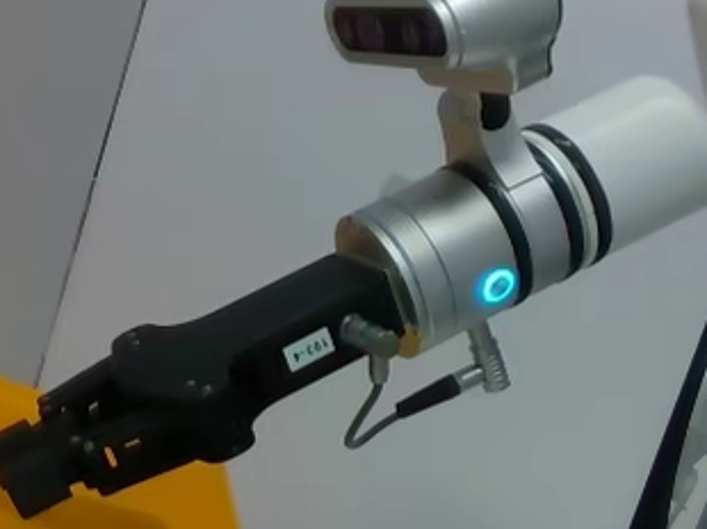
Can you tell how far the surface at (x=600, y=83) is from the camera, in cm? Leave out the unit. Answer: 86.2
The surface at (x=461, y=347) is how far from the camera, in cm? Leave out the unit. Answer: 88.2
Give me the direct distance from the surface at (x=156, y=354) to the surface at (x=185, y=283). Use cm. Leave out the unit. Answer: 39.7
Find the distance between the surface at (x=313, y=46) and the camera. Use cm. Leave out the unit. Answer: 88.1
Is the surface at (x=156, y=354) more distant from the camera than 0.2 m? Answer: Yep.
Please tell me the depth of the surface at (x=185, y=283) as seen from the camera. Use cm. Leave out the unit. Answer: 90.3
